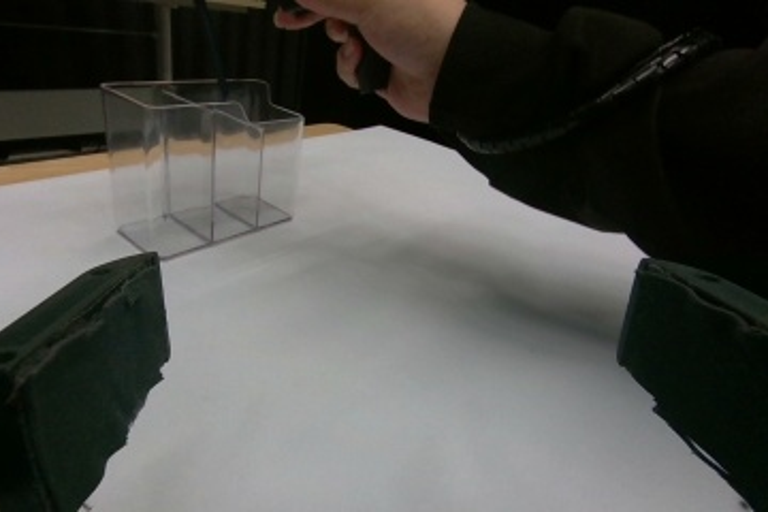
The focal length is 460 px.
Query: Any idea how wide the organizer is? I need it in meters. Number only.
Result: 0.130
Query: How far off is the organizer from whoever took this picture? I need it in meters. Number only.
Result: 0.294
